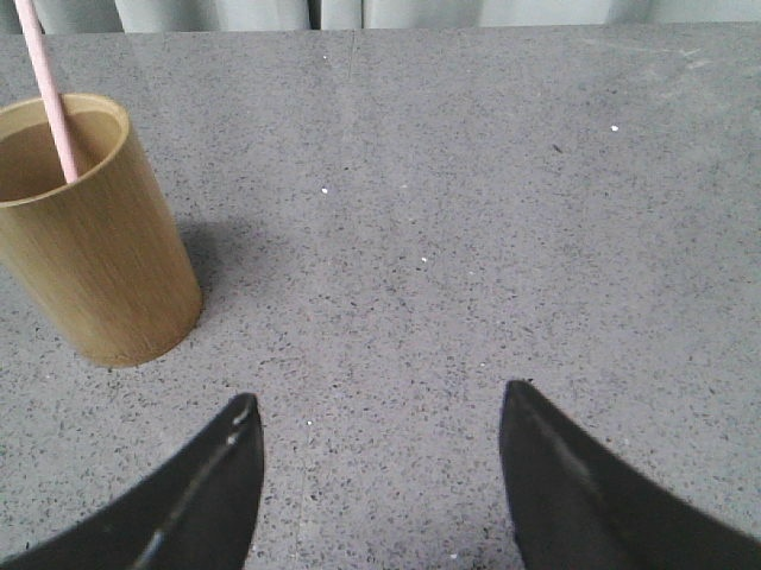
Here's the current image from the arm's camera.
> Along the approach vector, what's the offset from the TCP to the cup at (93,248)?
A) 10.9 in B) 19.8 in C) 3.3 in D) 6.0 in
D
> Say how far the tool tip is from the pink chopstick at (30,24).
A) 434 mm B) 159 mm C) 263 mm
C
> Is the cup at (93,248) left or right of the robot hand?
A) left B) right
A
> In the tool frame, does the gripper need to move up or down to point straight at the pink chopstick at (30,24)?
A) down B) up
B
